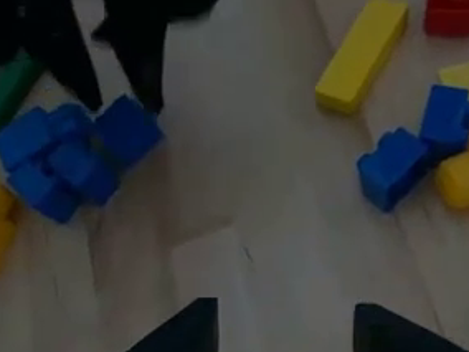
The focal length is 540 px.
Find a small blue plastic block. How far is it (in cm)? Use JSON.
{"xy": [392, 167], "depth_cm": 27.1}
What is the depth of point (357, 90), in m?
0.309
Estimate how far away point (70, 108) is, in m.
0.350
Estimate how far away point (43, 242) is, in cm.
35.1
